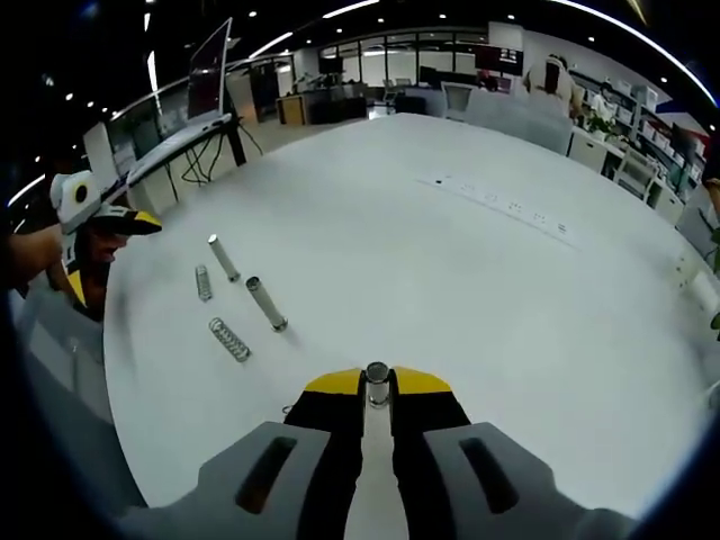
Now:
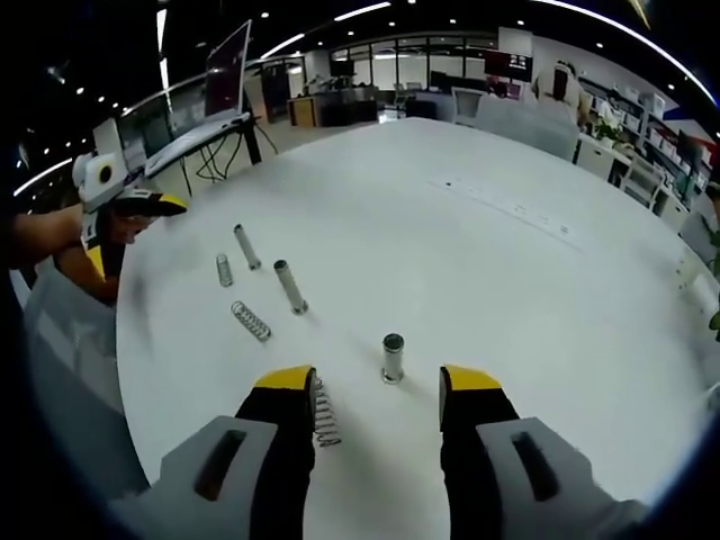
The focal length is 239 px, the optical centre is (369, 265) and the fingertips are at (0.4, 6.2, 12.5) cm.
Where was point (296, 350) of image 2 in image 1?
[276, 371]
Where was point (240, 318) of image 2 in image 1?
[218, 336]
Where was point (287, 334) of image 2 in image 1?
[267, 353]
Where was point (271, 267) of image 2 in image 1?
[245, 285]
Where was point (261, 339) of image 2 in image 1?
[240, 359]
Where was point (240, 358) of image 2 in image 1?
[220, 378]
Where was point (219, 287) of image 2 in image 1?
[199, 301]
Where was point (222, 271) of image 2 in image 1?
[201, 284]
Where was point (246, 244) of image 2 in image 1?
[224, 257]
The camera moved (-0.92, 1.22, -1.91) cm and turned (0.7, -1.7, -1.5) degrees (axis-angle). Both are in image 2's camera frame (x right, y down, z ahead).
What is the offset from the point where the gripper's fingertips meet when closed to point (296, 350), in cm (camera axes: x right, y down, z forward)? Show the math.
Same point in image 1: (276, 371)
Lens distortion: too large to triangulate
Depth by eye ≈ 18.5 cm
Right of the camera ≈ -6.1 cm
Down from the camera ≈ 7.1 cm
Offset = (right, down, depth) − fingertips = (-6.1, 7.1, 18.5) − (0.4, 6.2, 12.5) = (-6.5, 0.9, 6.0) cm
Would the fingertips close on that exact spot? no
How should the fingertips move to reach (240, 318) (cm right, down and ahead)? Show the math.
Same point in image 1: (218, 336)
Lens distortion: too large to triangulate
Depth by eye ≈ 20.7 cm
Right of the camera ≈ -12.8 cm
Down from the camera ≈ 5.3 cm
Offset = (right, down, depth) − fingertips = (-12.8, 5.3, 20.7) − (0.4, 6.2, 12.5) = (-13.2, -0.9, 8.2) cm
Would the fingertips close on that exact spot? no
